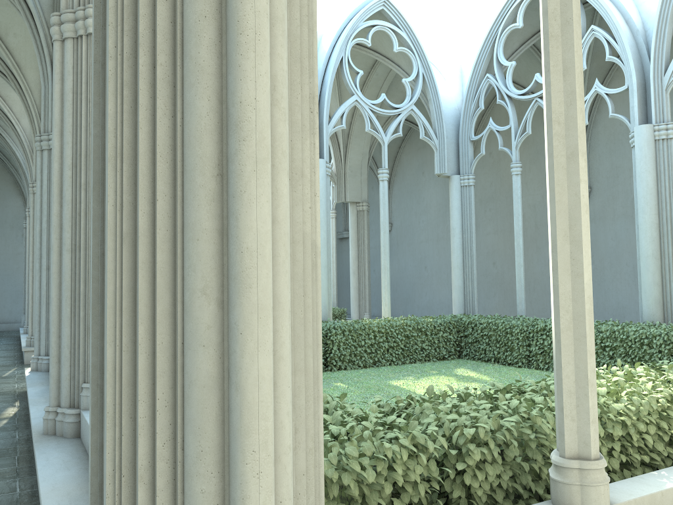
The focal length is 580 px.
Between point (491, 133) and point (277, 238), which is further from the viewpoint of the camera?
point (491, 133)

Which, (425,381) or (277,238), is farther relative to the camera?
(425,381)

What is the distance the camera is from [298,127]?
1.92 meters

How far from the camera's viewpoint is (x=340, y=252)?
2706 cm

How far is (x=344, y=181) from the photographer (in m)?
17.2

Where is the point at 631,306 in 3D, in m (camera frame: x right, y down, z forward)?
(7.21, 1.32, 14.22)

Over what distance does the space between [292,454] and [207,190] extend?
830 millimetres

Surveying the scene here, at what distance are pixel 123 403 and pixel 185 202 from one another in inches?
23.8

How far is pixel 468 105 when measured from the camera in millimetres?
13231

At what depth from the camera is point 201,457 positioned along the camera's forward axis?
1613 millimetres

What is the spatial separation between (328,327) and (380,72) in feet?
27.7

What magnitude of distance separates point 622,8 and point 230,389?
10971mm

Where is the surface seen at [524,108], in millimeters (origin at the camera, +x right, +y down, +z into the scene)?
(5584, -4293, 17343)

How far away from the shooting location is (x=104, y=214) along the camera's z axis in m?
2.08

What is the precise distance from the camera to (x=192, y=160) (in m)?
1.67

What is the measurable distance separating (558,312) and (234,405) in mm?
1654

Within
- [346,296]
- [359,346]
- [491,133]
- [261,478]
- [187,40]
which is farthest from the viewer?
[346,296]

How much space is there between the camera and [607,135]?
1487 cm

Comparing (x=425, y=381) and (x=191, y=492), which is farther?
(x=425, y=381)

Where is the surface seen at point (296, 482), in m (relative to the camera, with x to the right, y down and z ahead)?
(-0.13, 0.73, 1.84)

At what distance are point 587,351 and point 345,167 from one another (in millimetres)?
14909

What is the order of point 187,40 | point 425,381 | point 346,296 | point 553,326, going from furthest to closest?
point 346,296
point 425,381
point 553,326
point 187,40

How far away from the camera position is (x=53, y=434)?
4.98m
